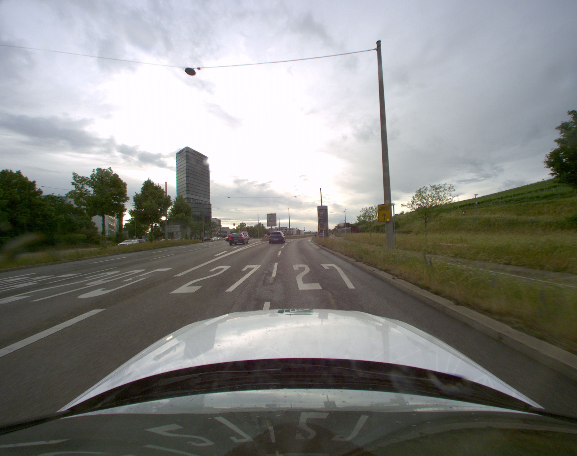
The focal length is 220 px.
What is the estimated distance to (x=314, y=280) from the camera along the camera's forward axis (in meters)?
6.62

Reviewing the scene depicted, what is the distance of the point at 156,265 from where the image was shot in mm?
10837

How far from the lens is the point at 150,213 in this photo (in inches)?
1173

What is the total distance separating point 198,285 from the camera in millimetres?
6194

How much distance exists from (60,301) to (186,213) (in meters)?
44.3

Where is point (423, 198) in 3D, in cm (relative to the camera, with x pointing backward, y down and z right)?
(-2083, -272, 1260)

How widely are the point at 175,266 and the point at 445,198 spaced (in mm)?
21380

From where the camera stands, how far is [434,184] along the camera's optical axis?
1971 centimetres

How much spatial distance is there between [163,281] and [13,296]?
3769mm

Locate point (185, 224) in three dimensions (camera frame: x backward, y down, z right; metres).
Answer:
(-44.17, -0.41, -21.80)

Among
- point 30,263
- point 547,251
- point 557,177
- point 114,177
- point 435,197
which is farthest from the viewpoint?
point 114,177

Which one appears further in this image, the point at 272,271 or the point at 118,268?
the point at 118,268

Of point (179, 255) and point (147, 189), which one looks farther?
point (147, 189)

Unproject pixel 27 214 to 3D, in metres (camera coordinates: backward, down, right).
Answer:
(-35.56, -2.05, -43.63)

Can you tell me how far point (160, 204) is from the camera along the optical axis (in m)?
31.9

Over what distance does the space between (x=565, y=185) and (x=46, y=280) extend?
2244cm

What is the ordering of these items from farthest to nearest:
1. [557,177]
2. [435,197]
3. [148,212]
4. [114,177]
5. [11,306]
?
[148,212] → [114,177] → [435,197] → [557,177] → [11,306]

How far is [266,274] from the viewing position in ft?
24.8

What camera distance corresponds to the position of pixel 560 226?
2080 cm

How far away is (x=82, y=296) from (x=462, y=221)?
41.2m

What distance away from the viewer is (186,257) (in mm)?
14096

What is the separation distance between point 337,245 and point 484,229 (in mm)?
25092

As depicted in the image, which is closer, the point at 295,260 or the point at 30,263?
the point at 295,260
